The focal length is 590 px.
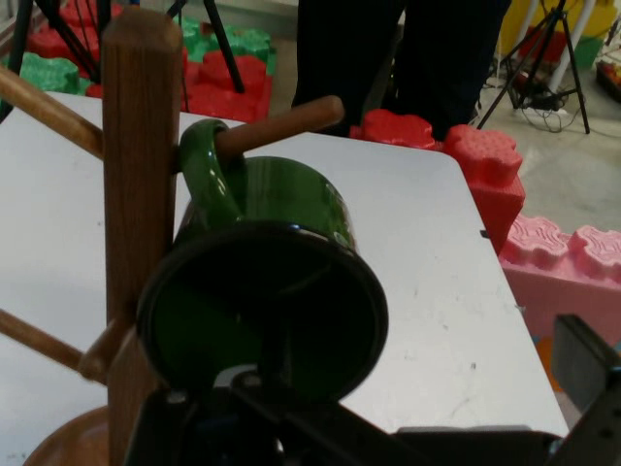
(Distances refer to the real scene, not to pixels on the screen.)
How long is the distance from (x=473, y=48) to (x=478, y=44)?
0.013 m

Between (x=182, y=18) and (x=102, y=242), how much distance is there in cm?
91.1

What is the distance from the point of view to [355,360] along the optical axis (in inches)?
9.20

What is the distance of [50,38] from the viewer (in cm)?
105.8

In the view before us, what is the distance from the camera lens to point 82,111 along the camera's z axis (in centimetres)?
81.9

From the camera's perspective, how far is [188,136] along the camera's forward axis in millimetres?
209

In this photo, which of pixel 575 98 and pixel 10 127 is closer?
pixel 10 127

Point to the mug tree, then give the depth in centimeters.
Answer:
[142,184], 21.1 centimeters

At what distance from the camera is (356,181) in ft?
2.522

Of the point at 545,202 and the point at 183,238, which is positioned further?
the point at 545,202

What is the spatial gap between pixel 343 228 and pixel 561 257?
989mm

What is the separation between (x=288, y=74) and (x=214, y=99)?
1.387ft

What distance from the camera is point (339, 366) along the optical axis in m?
0.242

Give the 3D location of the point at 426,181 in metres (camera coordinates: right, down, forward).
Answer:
(0.156, -0.070, 0.796)

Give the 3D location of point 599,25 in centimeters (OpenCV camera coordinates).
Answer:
(145.2, -104.5, 298.5)

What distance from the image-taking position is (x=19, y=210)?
0.618 m

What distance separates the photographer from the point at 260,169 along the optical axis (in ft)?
0.771

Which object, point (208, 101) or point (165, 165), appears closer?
point (165, 165)
